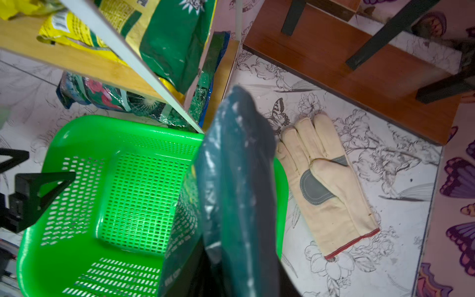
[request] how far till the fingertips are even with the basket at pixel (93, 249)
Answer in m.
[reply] I'd say 0.139 m.
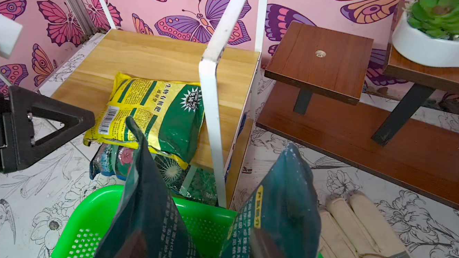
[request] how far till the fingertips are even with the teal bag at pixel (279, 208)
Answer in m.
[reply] I'd say 0.045 m.
